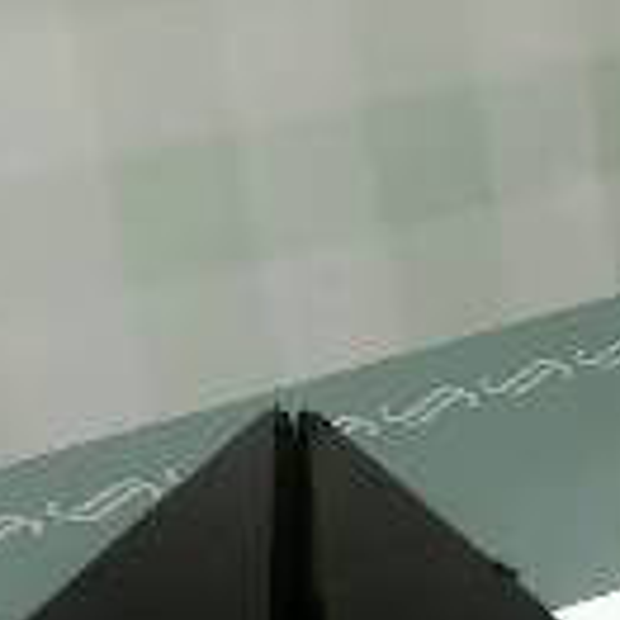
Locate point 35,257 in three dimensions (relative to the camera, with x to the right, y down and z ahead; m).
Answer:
(-0.076, -0.014, 0.314)

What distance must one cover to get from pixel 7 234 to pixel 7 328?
26mm

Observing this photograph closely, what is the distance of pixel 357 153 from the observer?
338 mm

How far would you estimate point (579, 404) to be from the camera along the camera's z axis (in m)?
0.38

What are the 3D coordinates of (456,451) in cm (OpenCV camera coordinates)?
(4.7, 4.5, 36.5)

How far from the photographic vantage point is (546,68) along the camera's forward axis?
1.156ft

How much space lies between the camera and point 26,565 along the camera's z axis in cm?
32.8

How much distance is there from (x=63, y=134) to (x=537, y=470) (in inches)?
7.31

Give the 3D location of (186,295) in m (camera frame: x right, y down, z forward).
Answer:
(-0.036, -0.004, 0.329)

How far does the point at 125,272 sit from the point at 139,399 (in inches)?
1.48

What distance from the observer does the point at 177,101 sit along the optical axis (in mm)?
319

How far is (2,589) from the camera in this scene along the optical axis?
0.33 metres

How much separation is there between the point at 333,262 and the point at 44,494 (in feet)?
0.35

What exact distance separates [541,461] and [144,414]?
133 mm

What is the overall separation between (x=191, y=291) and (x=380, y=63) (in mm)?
88

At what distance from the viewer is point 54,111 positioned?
30.9 cm

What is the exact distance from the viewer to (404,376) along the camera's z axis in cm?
35.5

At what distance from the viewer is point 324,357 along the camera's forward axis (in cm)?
34.6
